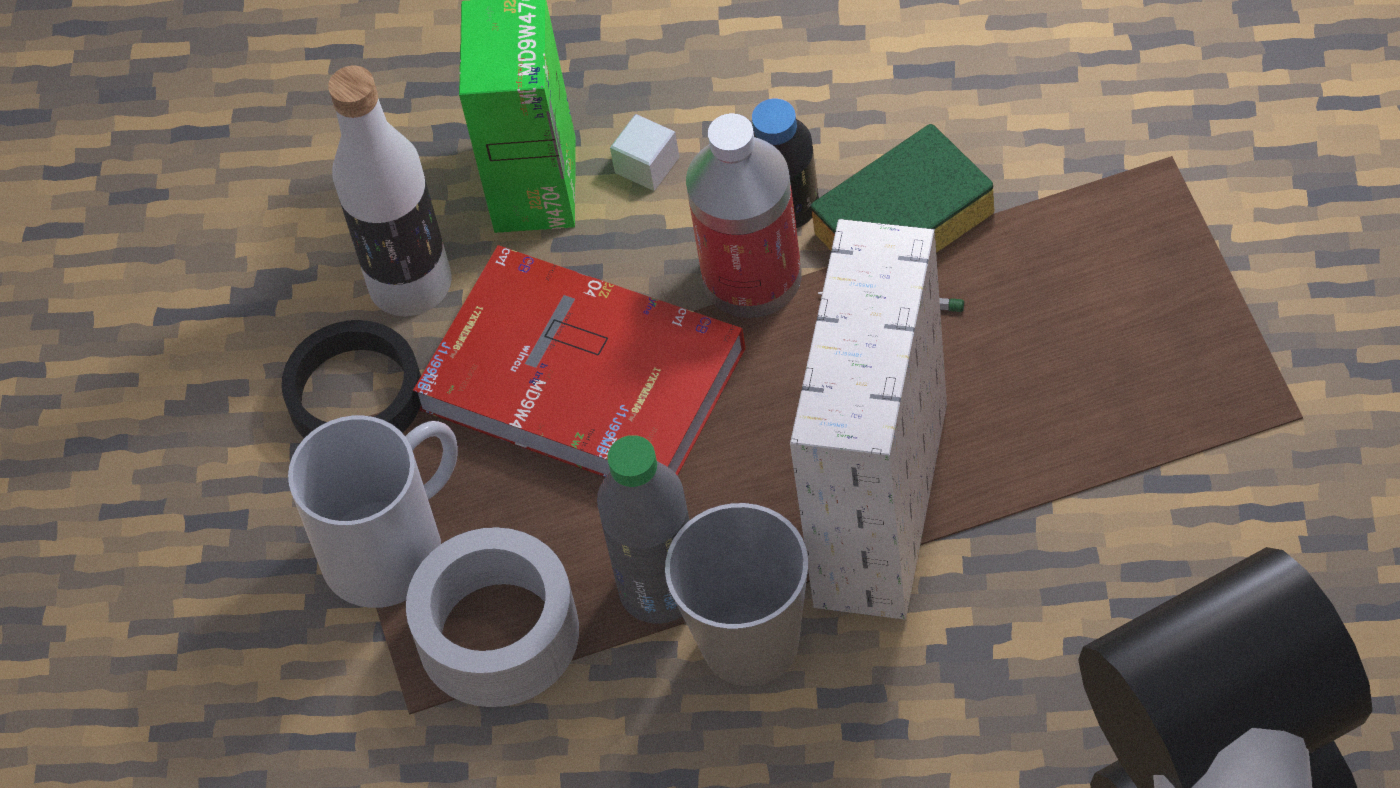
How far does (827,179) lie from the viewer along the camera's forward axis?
8.231 ft

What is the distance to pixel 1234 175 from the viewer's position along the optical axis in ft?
8.126

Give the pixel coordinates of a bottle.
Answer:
(386, 202)

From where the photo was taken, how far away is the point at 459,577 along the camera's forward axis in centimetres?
233.1

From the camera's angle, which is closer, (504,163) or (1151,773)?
(1151,773)

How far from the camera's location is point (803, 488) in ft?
7.185

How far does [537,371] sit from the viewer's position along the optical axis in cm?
241.1

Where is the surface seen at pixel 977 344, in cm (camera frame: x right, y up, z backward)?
(19.1, 3.4, -242.0)

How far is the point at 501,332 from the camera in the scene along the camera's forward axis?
95.73 inches

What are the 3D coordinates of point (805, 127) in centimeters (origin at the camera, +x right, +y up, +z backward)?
(7.3, 18.5, -244.2)

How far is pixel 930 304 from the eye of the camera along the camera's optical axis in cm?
224.5

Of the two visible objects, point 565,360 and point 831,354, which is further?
point 565,360

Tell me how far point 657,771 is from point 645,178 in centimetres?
46.2

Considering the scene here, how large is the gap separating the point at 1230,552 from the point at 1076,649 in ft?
0.407

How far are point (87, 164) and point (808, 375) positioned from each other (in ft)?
2.223

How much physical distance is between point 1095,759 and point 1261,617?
1.345 feet

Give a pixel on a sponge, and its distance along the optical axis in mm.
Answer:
(911,191), 2450 mm

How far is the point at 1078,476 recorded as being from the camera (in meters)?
2.356

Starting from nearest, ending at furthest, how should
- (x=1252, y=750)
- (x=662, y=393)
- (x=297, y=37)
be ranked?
(x=1252, y=750), (x=662, y=393), (x=297, y=37)
